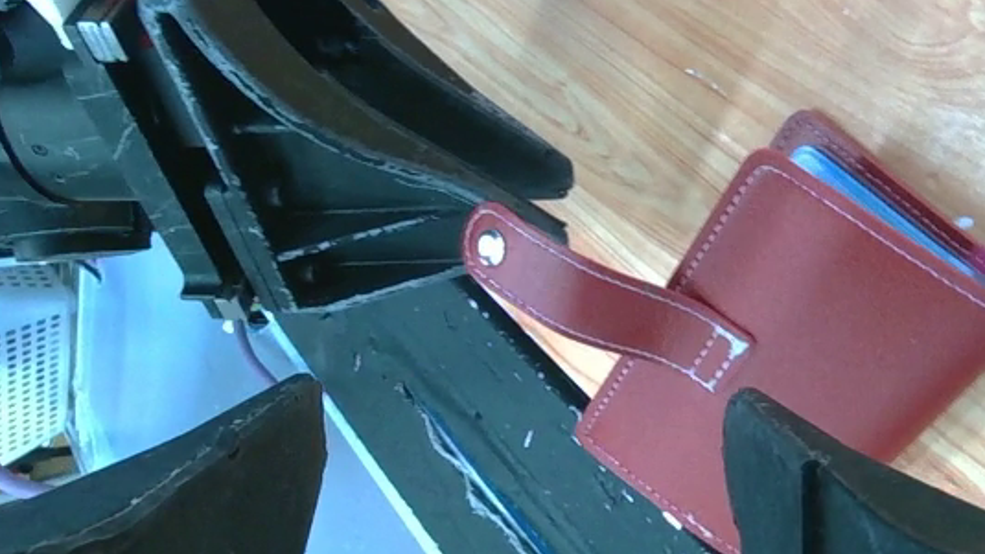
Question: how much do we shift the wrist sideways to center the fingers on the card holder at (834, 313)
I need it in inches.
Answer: 2.8 inches right

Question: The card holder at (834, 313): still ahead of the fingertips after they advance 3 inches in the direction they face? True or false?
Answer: false

